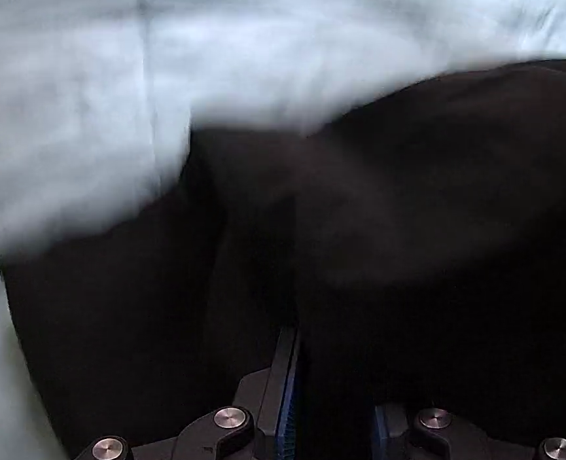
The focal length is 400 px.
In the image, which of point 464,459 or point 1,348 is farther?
point 1,348

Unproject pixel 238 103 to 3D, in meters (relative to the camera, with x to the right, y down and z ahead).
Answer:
(-0.040, -0.110, 0.341)

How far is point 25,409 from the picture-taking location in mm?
182

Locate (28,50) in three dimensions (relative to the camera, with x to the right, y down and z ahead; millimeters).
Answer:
(-272, -182, 332)

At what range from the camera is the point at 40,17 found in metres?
0.360

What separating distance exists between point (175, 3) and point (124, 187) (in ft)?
0.865

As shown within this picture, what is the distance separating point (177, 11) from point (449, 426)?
1.524 feet

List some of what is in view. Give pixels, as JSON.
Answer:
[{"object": "black garment", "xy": [473, 194]}]

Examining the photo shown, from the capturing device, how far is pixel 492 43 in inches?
19.64

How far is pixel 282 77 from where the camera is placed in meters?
0.369

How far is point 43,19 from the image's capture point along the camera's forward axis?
14.13 inches

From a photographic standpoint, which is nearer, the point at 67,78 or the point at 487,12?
the point at 67,78

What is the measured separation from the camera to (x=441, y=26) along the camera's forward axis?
49.2cm

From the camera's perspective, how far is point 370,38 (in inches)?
17.21

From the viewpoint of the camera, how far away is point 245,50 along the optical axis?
0.383 meters

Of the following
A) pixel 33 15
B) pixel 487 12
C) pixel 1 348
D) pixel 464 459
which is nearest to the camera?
pixel 464 459

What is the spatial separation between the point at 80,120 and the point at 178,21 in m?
0.171

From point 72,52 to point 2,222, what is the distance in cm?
19.8
